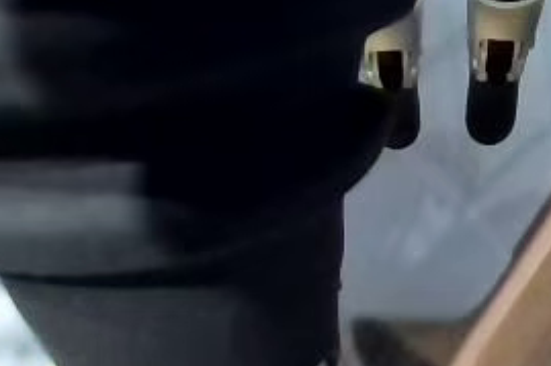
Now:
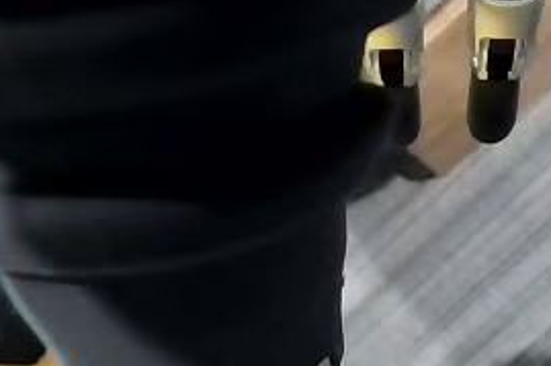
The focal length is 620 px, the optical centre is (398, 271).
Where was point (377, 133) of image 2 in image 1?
on the gripper
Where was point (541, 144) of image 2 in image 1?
out of view
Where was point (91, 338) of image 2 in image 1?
on the gripper
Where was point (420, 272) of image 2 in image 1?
out of view
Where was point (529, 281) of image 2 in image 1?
out of view
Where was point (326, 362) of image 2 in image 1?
on the gripper
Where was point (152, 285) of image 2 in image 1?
on the gripper
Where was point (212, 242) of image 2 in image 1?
on the gripper
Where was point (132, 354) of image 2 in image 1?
on the gripper
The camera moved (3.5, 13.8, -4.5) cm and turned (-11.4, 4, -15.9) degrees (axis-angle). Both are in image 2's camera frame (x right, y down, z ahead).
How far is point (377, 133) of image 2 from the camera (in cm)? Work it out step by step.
In image 1: it moves with the camera, so can't triangulate
Depth by eye ≈ 6.5 cm
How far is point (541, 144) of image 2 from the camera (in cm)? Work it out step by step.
In image 1: out of view, so can't triangulate
Depth by eye ≈ 66.7 cm
